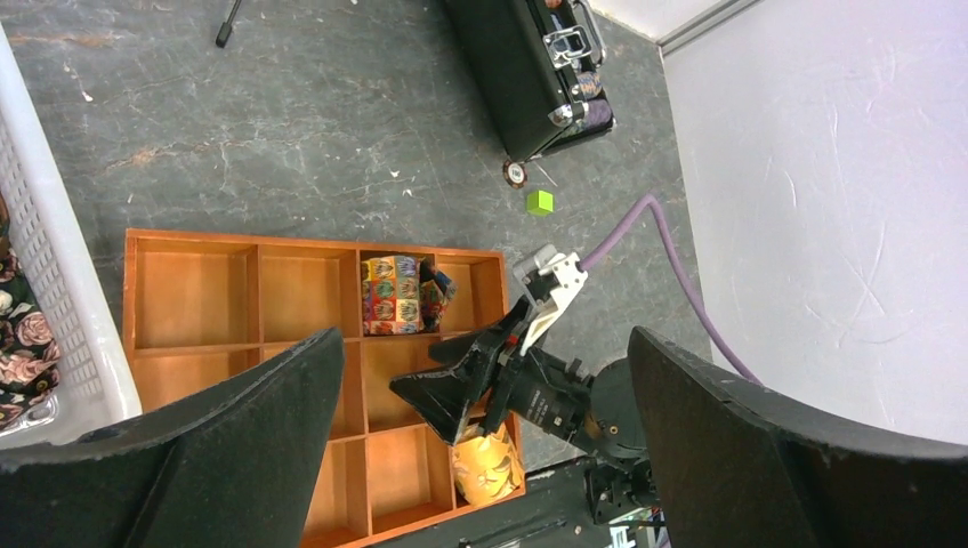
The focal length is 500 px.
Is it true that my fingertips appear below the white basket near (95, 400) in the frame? no
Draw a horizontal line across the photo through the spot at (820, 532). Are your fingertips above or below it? above
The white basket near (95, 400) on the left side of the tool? yes
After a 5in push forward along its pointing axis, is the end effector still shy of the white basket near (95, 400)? no
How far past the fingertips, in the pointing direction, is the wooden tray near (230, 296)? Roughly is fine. 7in
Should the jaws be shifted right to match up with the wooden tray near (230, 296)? no
